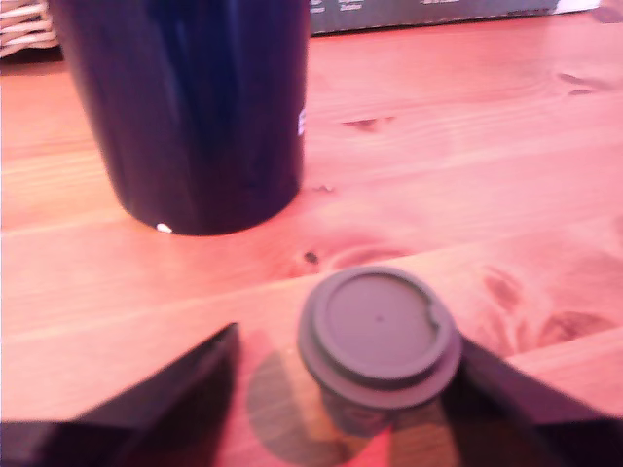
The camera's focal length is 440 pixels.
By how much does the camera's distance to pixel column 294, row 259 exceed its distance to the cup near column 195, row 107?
about 0.033 metres
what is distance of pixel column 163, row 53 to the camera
about 0.117 metres
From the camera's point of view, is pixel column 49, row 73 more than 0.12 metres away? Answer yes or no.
yes
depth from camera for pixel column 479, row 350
about 0.107 metres
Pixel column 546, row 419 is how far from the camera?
about 0.077 metres
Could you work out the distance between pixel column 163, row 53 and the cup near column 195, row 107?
about 0.017 metres
